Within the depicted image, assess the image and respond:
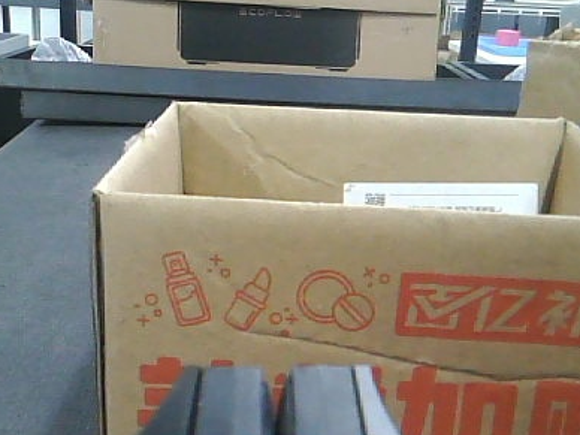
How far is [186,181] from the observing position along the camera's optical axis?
38.5cm

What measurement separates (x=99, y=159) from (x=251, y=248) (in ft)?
2.127

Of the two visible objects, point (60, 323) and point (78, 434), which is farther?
point (60, 323)

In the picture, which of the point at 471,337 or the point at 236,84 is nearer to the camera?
the point at 471,337

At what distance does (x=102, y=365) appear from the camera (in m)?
0.254

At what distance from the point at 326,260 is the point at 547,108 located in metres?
0.235

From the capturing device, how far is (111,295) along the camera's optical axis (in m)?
0.244

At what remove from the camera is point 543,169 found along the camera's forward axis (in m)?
0.378

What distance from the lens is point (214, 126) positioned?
1.239 ft

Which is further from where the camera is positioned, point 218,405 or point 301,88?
point 301,88

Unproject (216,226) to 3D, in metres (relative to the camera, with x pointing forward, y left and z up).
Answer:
(0.238, 0.024, -0.003)

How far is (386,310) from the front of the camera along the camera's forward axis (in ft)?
0.803

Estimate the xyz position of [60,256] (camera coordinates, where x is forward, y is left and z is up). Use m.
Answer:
(0.599, 0.187, -0.032)

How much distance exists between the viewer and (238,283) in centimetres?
24.4

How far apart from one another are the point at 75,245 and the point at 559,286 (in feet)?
1.548

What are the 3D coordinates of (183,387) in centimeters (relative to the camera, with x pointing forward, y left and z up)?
(9.7, 1.4, -2.2)

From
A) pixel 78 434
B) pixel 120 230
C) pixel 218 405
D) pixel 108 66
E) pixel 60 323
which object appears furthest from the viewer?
pixel 108 66

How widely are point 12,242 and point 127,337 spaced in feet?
1.328

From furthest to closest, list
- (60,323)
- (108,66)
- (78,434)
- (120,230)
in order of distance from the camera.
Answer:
(108,66), (60,323), (78,434), (120,230)

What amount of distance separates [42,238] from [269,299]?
1.428ft

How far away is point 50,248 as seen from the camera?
610 mm

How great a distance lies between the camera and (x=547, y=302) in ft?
0.785

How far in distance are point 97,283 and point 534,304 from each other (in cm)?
14.2
